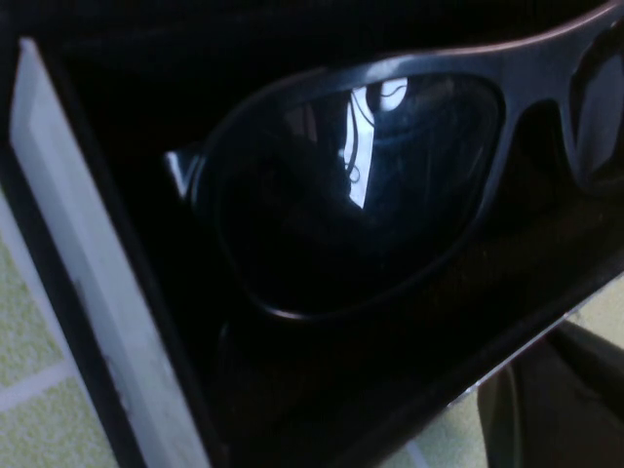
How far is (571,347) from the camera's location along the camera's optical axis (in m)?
0.10

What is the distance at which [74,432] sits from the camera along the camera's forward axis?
95 mm

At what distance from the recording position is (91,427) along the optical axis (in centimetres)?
9.6

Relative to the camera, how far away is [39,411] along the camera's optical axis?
3.66 inches

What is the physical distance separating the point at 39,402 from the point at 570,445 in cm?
7.7

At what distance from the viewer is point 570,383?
3.42 inches

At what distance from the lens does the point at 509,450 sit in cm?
9.7

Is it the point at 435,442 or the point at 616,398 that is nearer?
the point at 616,398

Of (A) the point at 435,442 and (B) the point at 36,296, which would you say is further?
(A) the point at 435,442

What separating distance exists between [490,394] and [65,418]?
2.87 inches

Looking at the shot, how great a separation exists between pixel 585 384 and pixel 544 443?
0.02 meters

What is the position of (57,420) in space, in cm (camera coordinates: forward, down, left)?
(9.4, 2.8, 4.0)

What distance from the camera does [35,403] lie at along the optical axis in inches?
3.66

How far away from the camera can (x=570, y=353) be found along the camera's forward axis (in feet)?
0.32

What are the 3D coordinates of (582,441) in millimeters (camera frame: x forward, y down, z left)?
(72, 24, -33)

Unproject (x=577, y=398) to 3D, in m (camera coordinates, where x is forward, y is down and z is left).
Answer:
(0.083, 0.022, -0.038)

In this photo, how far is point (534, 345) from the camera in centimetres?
9.7

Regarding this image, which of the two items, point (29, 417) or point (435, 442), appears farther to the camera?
point (435, 442)

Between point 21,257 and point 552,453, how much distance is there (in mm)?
82
